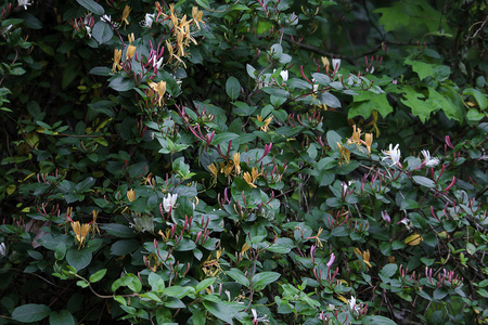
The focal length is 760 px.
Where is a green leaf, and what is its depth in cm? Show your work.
Location: (370, 104)
Opposite edges: (349, 109), (388, 103)
Span in pixels = √((388 − 349)² + (109 − 103)²) = 39 px
Real span ≈ 8.0 cm
Depth = focal length × real span / span in pixels = 760 × 8.0 / 39 = 155.9 cm
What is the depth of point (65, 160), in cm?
136.7
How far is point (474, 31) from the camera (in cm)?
171.7
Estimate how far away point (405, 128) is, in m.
1.715
